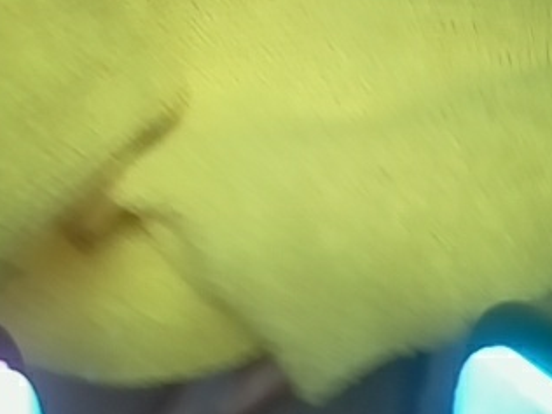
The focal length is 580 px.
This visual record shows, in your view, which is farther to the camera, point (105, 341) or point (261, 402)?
point (261, 402)

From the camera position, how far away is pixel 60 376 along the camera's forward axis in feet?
0.398

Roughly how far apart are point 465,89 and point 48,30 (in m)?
0.075

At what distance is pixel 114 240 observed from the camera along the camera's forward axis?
0.098 meters

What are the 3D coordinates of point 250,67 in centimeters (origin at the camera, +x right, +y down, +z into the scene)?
(-0.5, -2.8, 11.3)

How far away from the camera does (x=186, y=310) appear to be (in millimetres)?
96

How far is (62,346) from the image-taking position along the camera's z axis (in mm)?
89

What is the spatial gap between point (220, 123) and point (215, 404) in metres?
0.060

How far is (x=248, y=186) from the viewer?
0.097m

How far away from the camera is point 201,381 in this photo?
12.4 centimetres

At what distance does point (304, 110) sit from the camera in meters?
0.109

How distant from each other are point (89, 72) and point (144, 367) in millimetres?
49

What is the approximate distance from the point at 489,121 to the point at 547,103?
0.012 metres

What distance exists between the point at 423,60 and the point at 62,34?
6.7 cm

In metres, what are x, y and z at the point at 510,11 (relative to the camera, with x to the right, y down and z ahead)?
(0.046, -0.038, 0.112)

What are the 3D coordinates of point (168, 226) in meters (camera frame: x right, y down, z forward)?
(-0.018, 0.003, 0.095)

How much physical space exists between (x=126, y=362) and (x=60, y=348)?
0.011 m

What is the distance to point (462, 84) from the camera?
4.29 inches

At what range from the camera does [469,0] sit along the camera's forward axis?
112mm
